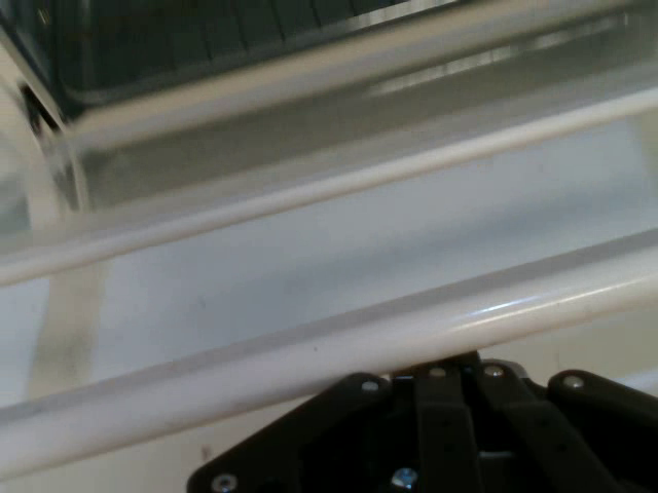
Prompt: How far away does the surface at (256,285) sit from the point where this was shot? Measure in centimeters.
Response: Its depth is about 36.9 cm.

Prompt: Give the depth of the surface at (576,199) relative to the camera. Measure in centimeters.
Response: Estimated at 37.1 cm.

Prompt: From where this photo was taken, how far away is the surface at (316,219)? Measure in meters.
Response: About 0.387 m from the camera.

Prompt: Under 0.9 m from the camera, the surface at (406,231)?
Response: yes

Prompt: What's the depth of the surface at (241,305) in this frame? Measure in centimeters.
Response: I'd say 36.3 cm.

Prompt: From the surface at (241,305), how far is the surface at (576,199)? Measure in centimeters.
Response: It comes to 20.7 cm.

